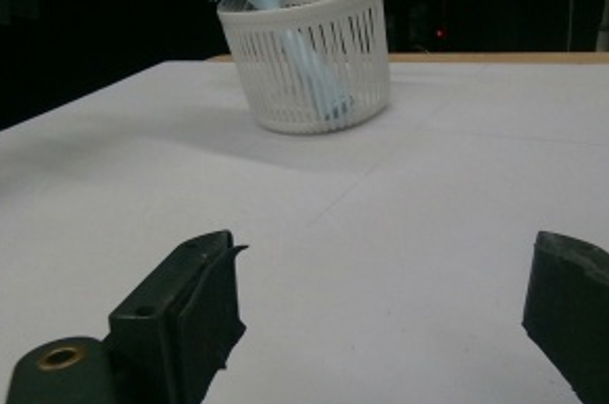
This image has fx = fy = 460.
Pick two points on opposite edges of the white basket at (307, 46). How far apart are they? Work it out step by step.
Real size ≈ 11.6 cm
Opposite edges: (238, 66), (386, 66)
Size in pixels = 386 - 238 = 148 px
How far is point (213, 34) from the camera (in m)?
0.966
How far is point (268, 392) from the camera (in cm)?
17.2
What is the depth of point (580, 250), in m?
0.088
